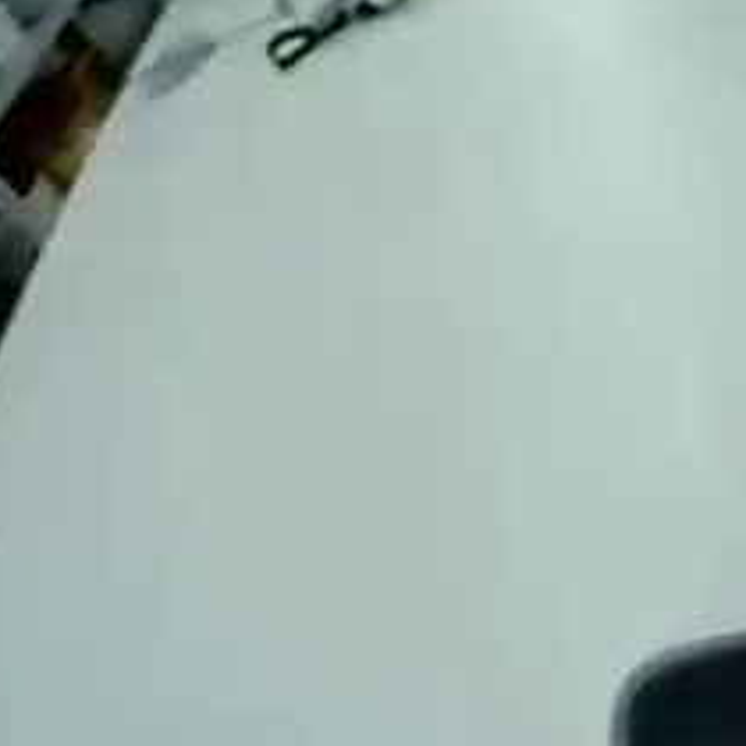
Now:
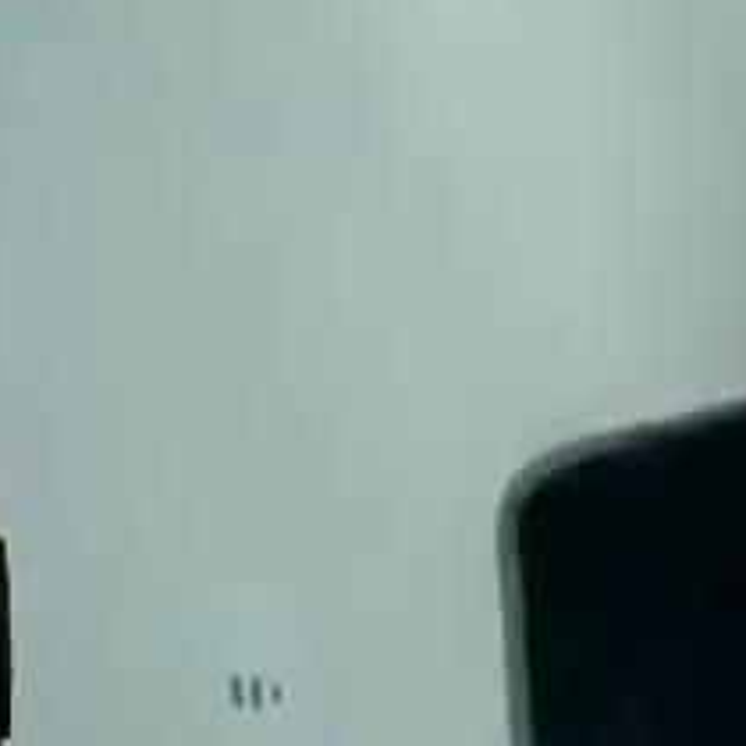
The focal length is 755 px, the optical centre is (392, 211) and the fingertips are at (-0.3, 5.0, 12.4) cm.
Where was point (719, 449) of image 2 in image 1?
out of view
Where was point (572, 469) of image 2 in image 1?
[683, 669]
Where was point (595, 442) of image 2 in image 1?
[702, 649]
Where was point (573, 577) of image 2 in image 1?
out of view
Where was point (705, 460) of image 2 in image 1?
out of view
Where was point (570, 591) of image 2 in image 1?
out of view
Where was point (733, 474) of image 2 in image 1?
out of view
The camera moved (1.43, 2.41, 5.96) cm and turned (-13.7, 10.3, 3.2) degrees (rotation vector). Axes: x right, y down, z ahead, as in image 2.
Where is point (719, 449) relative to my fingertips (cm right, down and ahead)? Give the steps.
Same point in image 1: out of view, so can't triangulate
Depth ~ 21.8 cm
Right of the camera ~ 10.5 cm
Down from the camera ~ 7.6 cm
From the fingertips = (right, down, depth) - fingertips = (10.5, 7.6, 21.8) - (-0.3, 5.0, 12.4) = (10.8, 2.6, 9.4) cm
Between the fingers? no
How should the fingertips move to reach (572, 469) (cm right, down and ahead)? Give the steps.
Same point in image 1: (683, 669)
Lens distortion: too large to triangulate
Depth ~ 23.2 cm
Right of the camera ~ 5.9 cm
Down from the camera ~ 8.4 cm
From the fingertips = (right, down, depth) - fingertips = (5.9, 8.4, 23.2) - (-0.3, 5.0, 12.4) = (6.2, 3.4, 10.8) cm
Between the fingers? no
